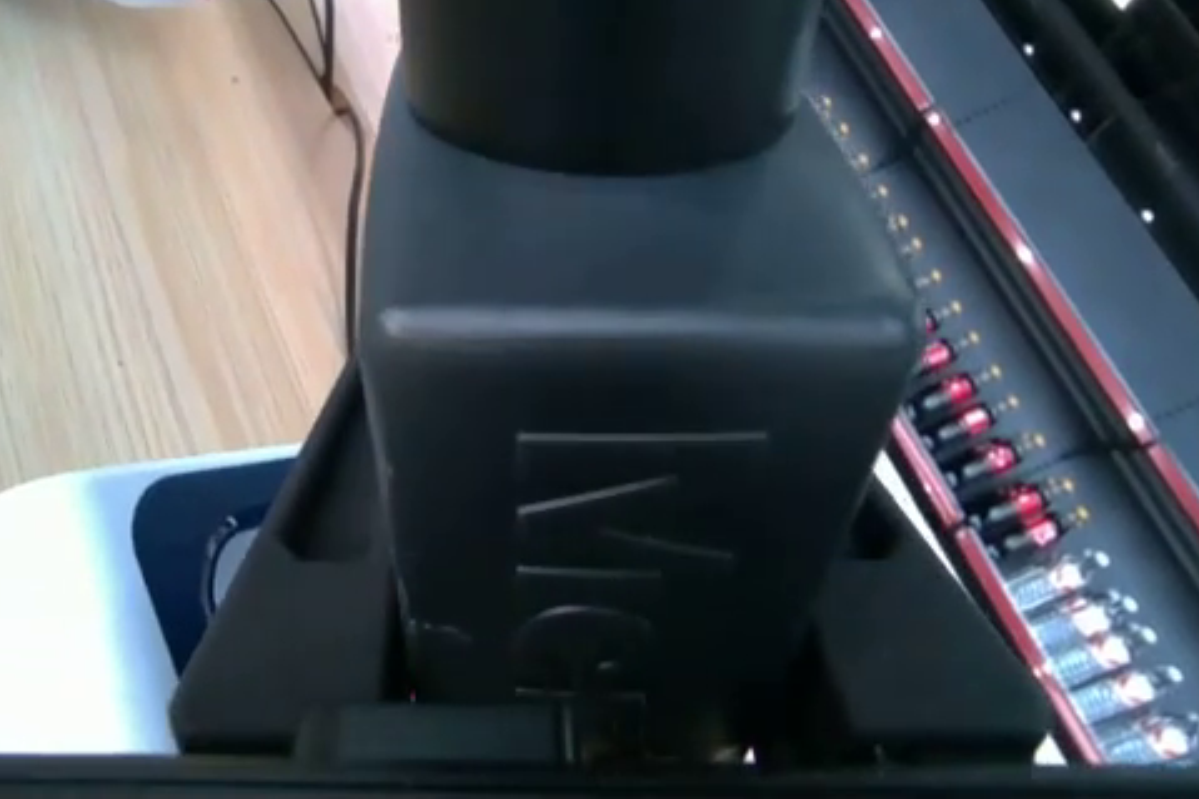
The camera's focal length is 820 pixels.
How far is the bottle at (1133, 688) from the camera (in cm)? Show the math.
Actual size ≈ 20.0 cm
Edges: (1080, 710), (1180, 671)
Size in pixels = √((1180 − 1080)² + (710 − 671)²) = 107 px
Depth = focal length × actual size ÷ size in pixels = 820 × 20.0 ÷ 107 = 153.3 cm
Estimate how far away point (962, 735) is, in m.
0.07
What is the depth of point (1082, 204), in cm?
174.5
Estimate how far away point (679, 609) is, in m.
0.07
